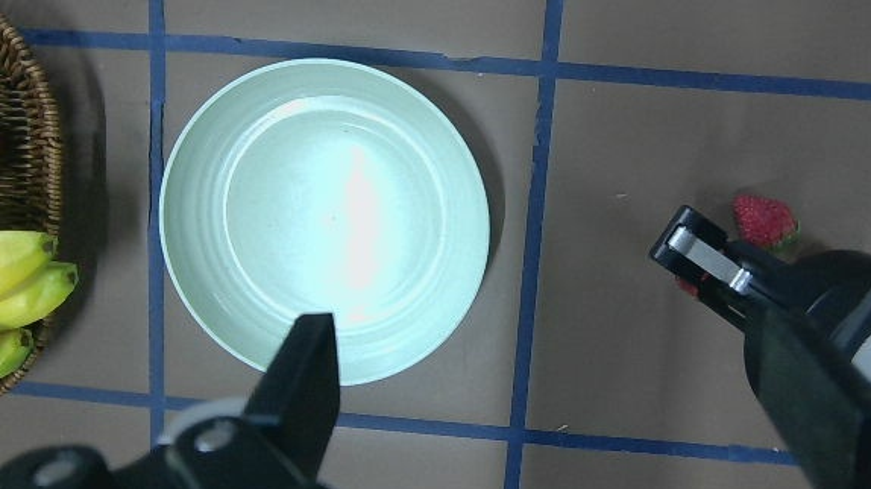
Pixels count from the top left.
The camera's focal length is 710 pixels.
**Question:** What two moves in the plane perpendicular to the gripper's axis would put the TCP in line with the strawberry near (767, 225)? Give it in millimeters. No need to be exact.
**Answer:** right by 136mm / down by 51mm

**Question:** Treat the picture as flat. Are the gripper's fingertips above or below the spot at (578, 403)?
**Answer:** above

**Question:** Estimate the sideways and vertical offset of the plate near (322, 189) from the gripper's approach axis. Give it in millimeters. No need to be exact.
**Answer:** left by 124mm / down by 38mm

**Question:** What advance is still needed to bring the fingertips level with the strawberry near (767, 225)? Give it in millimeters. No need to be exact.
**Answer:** roughly 243mm

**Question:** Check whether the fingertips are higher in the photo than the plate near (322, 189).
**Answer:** no

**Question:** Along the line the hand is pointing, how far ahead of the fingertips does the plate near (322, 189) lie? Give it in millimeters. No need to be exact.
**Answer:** roughly 269mm

